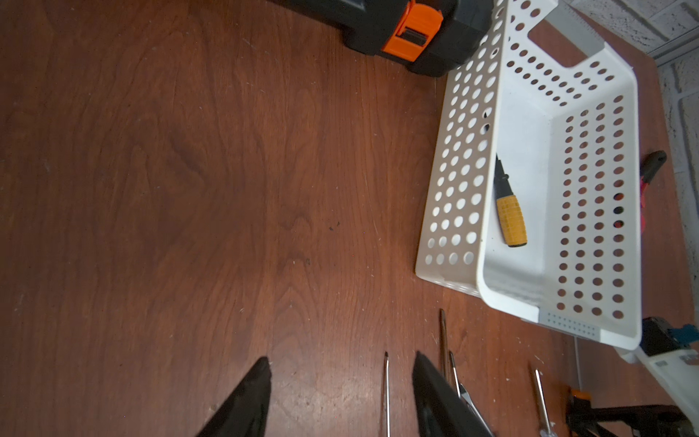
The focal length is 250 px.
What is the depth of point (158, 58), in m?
0.19
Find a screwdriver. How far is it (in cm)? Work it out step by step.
Location: (510, 216)
Endpoints: (498, 157), (517, 246)
Span in pixels = √((517 - 498)² + (246 - 157)²) = 91 px
Actual span ≈ 9.9 cm
Depth = focal length × actual span / span in pixels = 250 × 9.9 / 91 = 27.2 cm
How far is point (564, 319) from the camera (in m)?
0.19
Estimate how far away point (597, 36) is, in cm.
26.5
